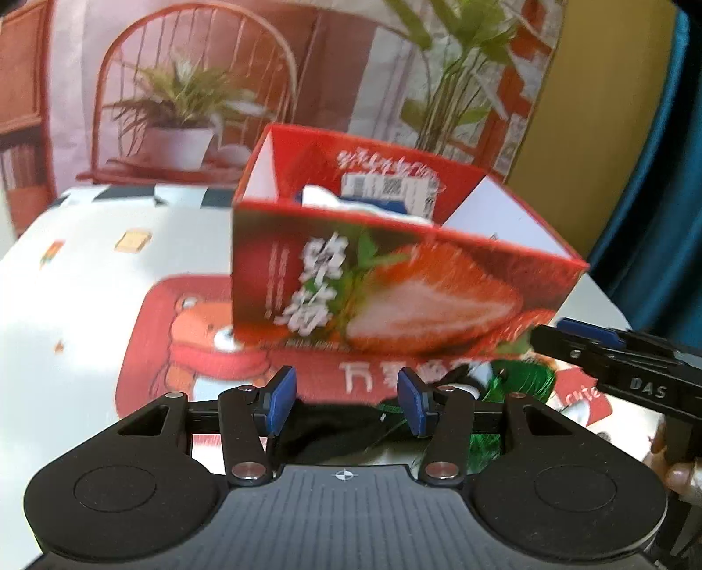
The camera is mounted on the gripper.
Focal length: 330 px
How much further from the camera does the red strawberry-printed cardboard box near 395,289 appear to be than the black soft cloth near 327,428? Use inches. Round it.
2 in
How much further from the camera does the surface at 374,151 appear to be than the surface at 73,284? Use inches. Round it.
5 in
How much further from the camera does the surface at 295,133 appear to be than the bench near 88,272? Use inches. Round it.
3 in
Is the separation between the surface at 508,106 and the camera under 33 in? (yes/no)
yes
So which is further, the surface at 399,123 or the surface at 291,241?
the surface at 399,123
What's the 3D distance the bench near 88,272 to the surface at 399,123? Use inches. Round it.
23 in
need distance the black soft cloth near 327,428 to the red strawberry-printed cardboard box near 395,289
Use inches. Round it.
4 in
